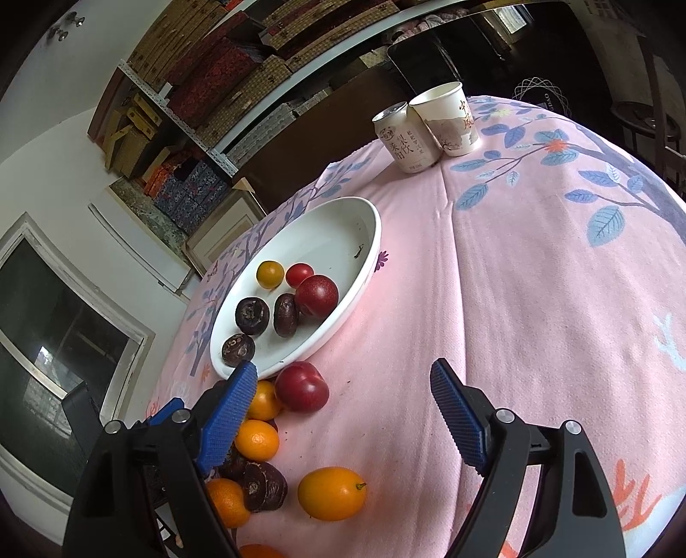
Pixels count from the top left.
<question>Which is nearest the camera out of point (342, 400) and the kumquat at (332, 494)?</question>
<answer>the kumquat at (332, 494)</answer>
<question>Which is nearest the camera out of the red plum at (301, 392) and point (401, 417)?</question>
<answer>point (401, 417)</answer>
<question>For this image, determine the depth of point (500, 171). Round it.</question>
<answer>around 21 cm</answer>
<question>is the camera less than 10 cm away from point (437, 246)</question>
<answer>no</answer>
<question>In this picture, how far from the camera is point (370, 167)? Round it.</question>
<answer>around 42 cm</answer>
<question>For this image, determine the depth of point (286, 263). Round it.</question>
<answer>around 37 cm</answer>
